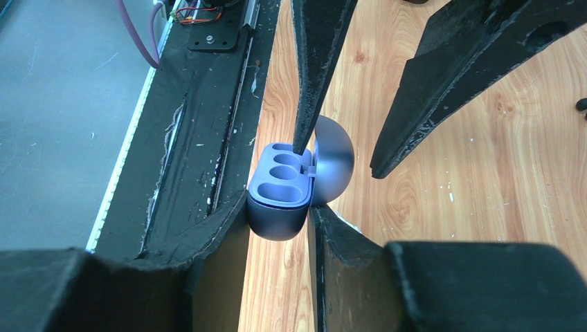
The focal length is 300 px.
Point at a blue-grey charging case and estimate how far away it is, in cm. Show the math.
Location: (296, 181)
Opposite edges: (248, 220), (345, 132)
Size in the image = √((345 − 248)² + (220 − 132)²) = 131 px
Actual size ≈ 5.8 cm
Distance = focal length × actual size ÷ size in the image = 300 × 5.8 ÷ 131 = 13.3 cm
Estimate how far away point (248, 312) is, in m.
0.278
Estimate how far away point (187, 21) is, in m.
0.428
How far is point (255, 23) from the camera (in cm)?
42.5
